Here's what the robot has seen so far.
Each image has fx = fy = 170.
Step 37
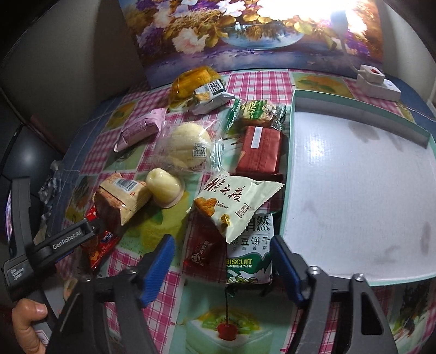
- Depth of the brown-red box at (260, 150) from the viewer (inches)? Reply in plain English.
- About 6.6 inches.
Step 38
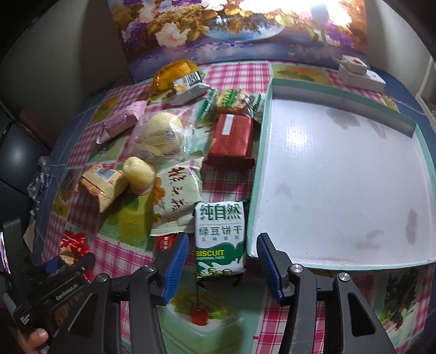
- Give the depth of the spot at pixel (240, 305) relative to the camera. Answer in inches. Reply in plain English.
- I'd say 5.1 inches.
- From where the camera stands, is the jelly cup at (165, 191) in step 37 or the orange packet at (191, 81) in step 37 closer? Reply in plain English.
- Closer: the jelly cup
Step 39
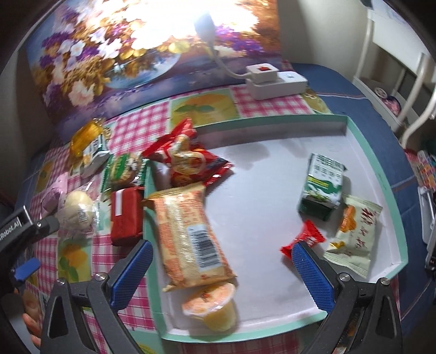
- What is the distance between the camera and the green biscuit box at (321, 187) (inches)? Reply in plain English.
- About 5.8 inches from the camera.
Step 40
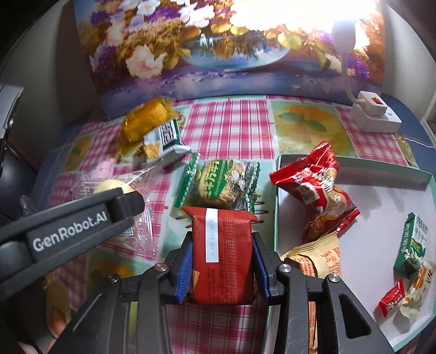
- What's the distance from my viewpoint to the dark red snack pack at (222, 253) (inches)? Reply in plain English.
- Around 3.9 inches.
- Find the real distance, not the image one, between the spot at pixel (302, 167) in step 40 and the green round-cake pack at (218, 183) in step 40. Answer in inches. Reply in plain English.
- It comes to 3.1 inches.
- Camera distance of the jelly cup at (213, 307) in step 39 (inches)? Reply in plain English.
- Close to 4.1 inches.
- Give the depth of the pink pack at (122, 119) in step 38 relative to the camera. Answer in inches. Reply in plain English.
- Around 9.3 inches.
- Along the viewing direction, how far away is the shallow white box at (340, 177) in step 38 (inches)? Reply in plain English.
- Its depth is about 5.9 inches.
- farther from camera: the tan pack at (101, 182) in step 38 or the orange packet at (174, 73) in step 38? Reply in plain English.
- I think the orange packet.
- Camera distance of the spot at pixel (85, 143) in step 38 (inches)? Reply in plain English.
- Its depth is about 12.0 inches.
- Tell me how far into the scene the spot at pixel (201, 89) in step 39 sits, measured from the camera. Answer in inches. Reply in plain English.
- Looks like 11.4 inches.
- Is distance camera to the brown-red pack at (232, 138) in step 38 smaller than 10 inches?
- Yes
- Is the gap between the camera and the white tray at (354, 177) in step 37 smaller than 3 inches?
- No
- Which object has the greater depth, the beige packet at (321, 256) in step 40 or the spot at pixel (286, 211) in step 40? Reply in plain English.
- That would be the spot at pixel (286, 211) in step 40.
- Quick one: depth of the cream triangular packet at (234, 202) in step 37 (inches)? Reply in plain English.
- About 5.5 inches.
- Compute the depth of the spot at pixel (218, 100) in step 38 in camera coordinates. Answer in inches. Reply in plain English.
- The camera is 8.1 inches from the spot at pixel (218, 100) in step 38.
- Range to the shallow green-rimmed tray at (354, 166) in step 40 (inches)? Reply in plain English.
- 5.5 inches or so.
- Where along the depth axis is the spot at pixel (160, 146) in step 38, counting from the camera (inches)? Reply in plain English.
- Close to 7.7 inches.
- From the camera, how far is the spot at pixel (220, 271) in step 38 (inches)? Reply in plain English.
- About 4.7 inches from the camera.
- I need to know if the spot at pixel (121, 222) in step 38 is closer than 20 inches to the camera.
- Yes
